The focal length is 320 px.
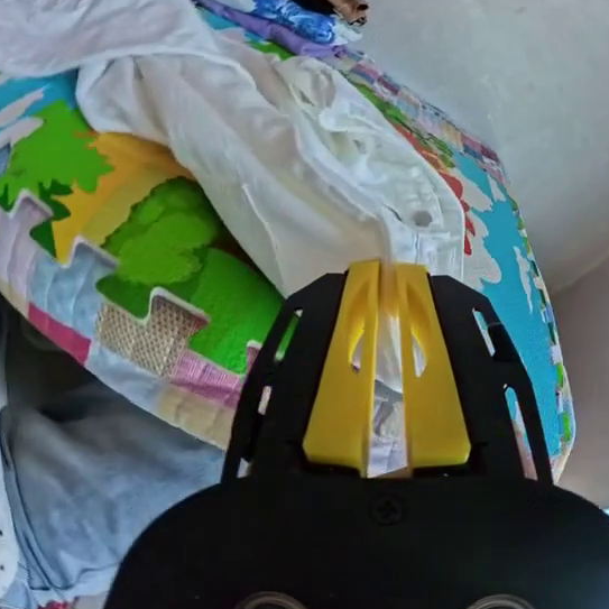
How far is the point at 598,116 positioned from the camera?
814mm

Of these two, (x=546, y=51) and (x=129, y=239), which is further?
(x=546, y=51)

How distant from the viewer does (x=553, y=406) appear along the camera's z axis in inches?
16.63

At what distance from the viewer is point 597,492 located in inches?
37.85

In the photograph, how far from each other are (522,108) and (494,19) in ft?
1.351

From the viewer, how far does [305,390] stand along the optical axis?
0.076 metres

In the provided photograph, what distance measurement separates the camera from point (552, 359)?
19.13 inches

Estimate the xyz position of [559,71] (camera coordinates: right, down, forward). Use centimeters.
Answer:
(98.8, -95.8, 76.7)

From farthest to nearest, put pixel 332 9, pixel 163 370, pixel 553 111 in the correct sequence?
pixel 553 111 → pixel 332 9 → pixel 163 370

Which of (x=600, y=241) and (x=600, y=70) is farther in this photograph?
(x=600, y=241)

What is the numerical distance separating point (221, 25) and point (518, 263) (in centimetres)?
103.0

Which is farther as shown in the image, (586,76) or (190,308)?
(586,76)

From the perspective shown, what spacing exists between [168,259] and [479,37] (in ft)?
4.428

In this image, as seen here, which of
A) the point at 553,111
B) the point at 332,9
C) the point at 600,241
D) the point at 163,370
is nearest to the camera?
the point at 163,370

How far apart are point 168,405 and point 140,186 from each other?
0.238 metres

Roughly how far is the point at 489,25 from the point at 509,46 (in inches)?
4.85

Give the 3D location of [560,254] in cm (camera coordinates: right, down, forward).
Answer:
(151.3, -27.6, 145.4)

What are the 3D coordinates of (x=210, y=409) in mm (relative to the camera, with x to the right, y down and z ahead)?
(-91, 98, 290)

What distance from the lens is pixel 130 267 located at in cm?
29.4

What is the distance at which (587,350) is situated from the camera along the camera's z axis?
4.413ft

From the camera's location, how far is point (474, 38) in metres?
0.823

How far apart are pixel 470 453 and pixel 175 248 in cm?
32.4

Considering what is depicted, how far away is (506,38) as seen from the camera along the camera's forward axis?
770 mm
